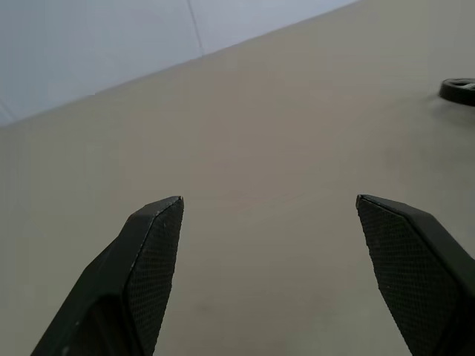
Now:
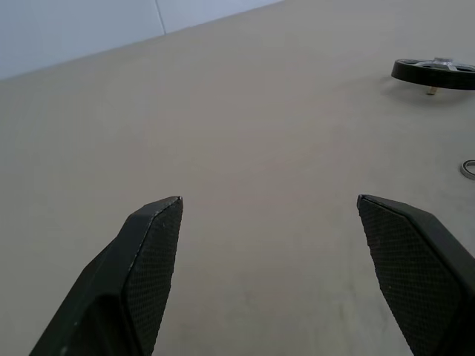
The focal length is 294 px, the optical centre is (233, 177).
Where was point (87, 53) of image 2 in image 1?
[133, 73]
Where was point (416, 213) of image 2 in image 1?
on the gripper
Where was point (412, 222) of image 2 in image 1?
on the gripper
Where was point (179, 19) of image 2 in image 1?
[216, 37]
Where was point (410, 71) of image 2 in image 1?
[456, 91]
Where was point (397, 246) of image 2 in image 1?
on the gripper
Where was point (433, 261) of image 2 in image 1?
on the gripper
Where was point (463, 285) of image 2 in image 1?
on the gripper
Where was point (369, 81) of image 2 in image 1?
[413, 99]
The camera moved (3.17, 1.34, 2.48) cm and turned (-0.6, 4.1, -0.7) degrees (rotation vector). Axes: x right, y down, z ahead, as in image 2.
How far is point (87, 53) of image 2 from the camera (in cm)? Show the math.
In image 1: (133, 73)
Lens distortion: small
Without the rotation = (133, 73) rotated by (0.6, -4.1, 0.7) degrees = (110, 65)
Disparity in x = 110 - 87 = 23 px
Pixels from centre = 110 - 233 = -123 px
Depth = (focal length × move right - pixels from centre × move ahead) / disparity = (294 × 3.17 - (-123) × 2.48) / 23 = (931.98 - (-305.04)) / 23 = 1237.02 / 23 = 53.8 cm
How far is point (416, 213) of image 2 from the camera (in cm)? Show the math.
In image 1: it moves with the camera, so can't triangulate
Depth ≈ 7.4 cm
